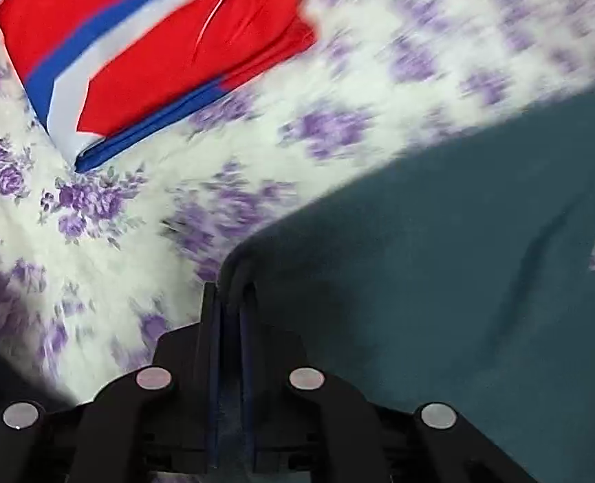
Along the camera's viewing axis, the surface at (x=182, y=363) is 9 centimeters out.
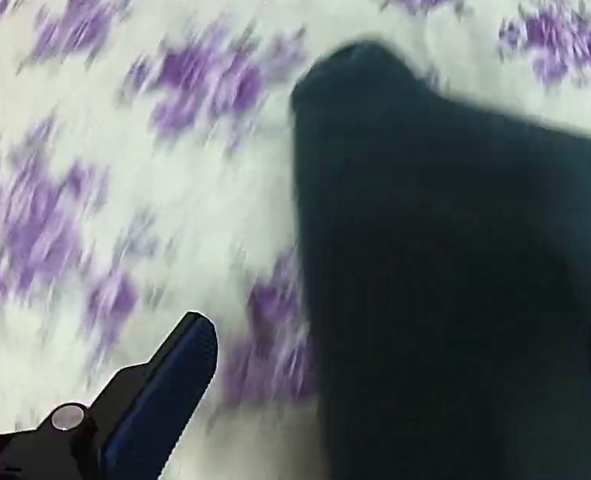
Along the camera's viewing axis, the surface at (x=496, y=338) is 14 centimeters out.
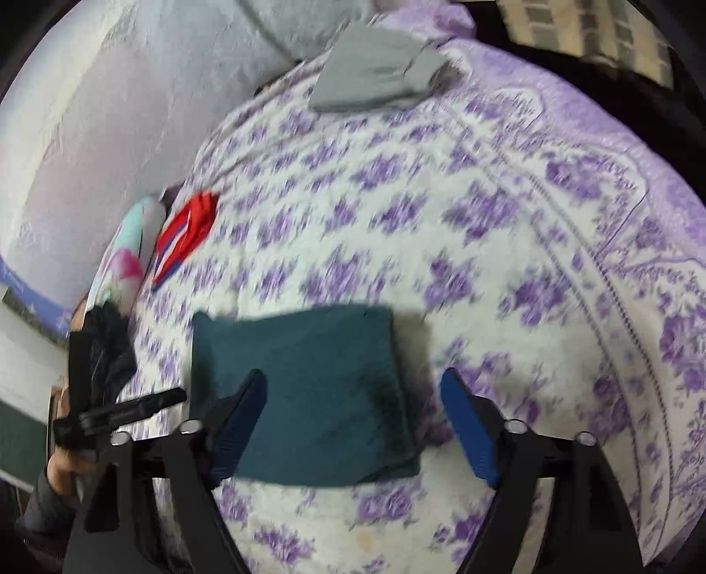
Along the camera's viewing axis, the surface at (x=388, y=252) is 25 centimeters out.
